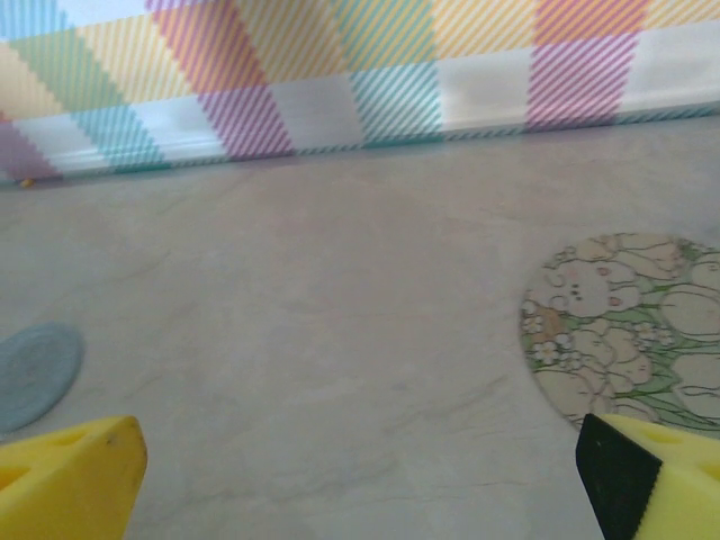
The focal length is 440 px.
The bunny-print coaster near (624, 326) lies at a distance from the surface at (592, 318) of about 2 cm.
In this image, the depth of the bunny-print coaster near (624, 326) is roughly 32 cm.
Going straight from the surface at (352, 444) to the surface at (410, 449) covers 4 cm.
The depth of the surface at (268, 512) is 30 cm.
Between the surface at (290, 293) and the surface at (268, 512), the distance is 18 cm.
